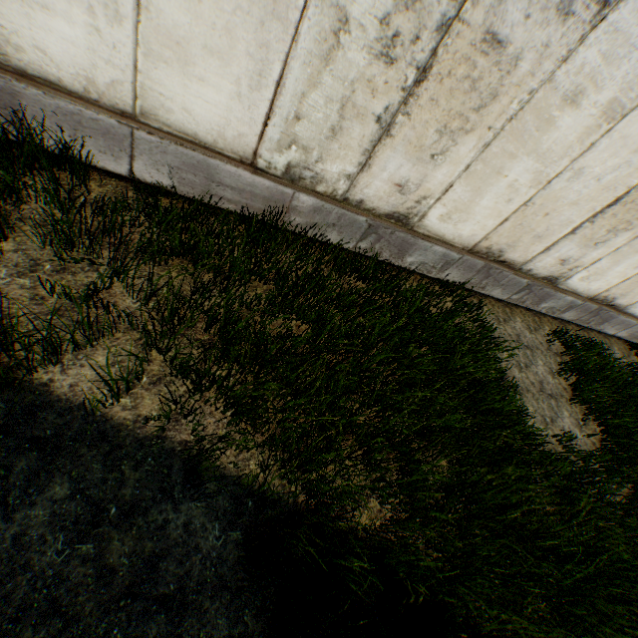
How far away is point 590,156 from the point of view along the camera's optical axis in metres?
4.02

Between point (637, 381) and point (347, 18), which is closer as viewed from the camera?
point (347, 18)

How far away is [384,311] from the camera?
13.5 feet

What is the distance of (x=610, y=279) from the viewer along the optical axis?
6293 mm

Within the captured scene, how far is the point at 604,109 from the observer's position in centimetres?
355

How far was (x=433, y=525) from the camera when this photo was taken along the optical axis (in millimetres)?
3057

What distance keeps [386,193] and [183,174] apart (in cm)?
255

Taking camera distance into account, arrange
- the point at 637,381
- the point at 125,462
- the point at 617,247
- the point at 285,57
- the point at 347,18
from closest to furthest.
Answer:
1. the point at 125,462
2. the point at 347,18
3. the point at 285,57
4. the point at 617,247
5. the point at 637,381

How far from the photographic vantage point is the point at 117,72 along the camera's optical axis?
9.66 feet

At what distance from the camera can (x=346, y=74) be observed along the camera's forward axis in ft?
10.2

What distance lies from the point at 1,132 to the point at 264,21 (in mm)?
2894

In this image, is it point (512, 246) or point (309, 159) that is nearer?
point (309, 159)

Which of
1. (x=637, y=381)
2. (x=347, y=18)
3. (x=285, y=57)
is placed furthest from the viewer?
(x=637, y=381)

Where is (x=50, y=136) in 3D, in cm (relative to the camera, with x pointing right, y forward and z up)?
(-279, 332, 190)

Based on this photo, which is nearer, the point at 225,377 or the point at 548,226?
the point at 225,377

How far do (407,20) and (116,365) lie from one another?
396cm

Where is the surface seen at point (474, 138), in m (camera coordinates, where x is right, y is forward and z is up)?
(1.81, 3.72, 2.11)

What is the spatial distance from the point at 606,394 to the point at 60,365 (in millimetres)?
8363

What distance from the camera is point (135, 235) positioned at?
11.7ft

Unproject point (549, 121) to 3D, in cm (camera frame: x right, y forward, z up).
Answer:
(262, 362, 224)

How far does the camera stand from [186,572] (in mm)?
2297

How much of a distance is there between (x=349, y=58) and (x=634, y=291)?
24.9 feet

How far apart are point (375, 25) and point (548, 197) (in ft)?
11.0
